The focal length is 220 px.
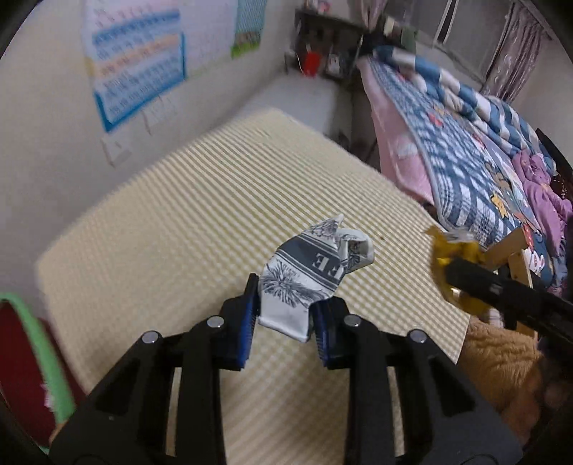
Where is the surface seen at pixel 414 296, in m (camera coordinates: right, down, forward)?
(0.175, 0.095, 0.250)

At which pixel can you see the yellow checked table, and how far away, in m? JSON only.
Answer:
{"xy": [186, 215], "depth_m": 0.260}

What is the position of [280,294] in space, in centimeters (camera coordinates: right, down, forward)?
(-0.2, 3.1, 9.7)

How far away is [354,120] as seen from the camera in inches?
52.16

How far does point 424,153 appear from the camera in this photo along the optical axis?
0.396 metres

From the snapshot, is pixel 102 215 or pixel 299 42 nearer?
pixel 102 215

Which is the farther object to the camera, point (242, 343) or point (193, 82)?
point (193, 82)

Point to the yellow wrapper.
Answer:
(447, 247)

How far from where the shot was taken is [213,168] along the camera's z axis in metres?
0.310

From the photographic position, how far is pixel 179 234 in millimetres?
243

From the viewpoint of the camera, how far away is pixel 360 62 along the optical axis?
1.363m

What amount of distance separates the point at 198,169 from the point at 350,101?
1890 millimetres

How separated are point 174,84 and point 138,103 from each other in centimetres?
18.8

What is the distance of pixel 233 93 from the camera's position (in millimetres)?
1092

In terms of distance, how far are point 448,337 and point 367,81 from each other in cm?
130.3

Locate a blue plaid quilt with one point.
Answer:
(476, 150)

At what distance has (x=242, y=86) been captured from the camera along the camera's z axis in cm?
116.4

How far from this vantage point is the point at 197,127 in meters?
0.891

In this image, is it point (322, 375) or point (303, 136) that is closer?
point (322, 375)

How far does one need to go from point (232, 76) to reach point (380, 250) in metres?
1.161
